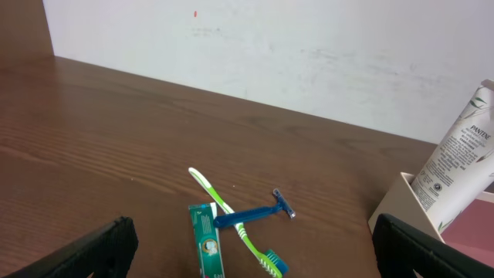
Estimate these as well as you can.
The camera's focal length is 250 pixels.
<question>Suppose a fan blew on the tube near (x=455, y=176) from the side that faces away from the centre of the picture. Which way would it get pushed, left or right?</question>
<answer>left</answer>
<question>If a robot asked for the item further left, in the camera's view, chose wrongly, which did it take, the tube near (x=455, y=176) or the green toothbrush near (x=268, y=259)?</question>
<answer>the tube</answer>
